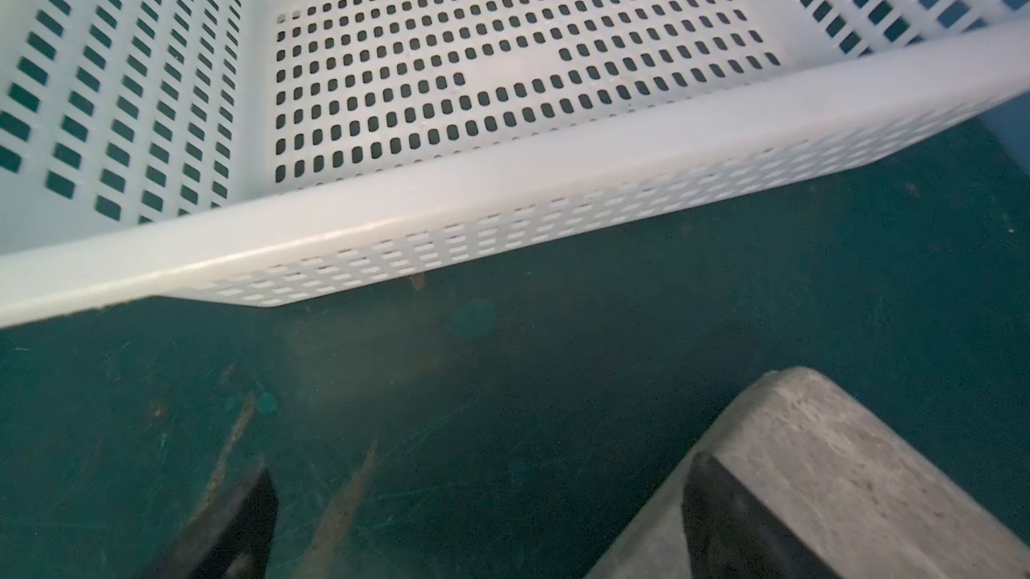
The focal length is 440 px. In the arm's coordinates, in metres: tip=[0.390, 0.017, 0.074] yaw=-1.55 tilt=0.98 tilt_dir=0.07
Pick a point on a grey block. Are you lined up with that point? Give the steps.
Grey block: pixel (870, 506)
Where the gripper would land if lowered vertically: (472, 490)
Error right in the image ≈ 0.102 m
Error up in the image ≈ -0.006 m
Image right, in the arm's axes = (cos(yaw), sin(yaw)) = (cos(-1.55), sin(-1.55)) = (0.021, -1.000)
Image up, in the arm's axes = (-sin(yaw), cos(yaw)) = (1.000, 0.021)
Move = error right * image right + error up * image up = 0.102 * (0.021, -1.000) + (-0.006) * (1.000, 0.021) = (-0.004, -0.102) m
New position = tip + move = (0.390, 0.017) + (-0.004, -0.102) = (0.386, -0.085) m
Length of the move = sqrt((-0.004)^2 + (-0.102)^2) = 0.102 m
Lined up (within 0.02 m)? 0.102 >= 0.02, so no
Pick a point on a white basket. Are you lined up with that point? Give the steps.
White basket: pixel (175, 48)
Where the gripper would land if lowered vertically: (472, 490)
Error right in the image ≈ -0.120 m
Error up in the image ≈ 0.156 m
Image right, in the arm's axes = (cos(yaw), sin(yaw)) = (cos(-1.55), sin(-1.55)) = (0.021, -1.000)
Image up, in the arm's axes = (-sin(yaw), cos(yaw)) = (1.000, 0.021)
Move = error right * image right + error up * image up = -0.120 * (0.021, -1.000) + 0.156 * (1.000, 0.021) = (0.153, 0.123) m
New position = tip + move = (0.390, 0.017) + (0.153, 0.123) = (0.543, 0.140) m
Length of the move = sqrt(0.153^2 + 0.123^2) = 0.196 m
Lined up (within 0.02 m)? 0.196 >= 0.02, so no
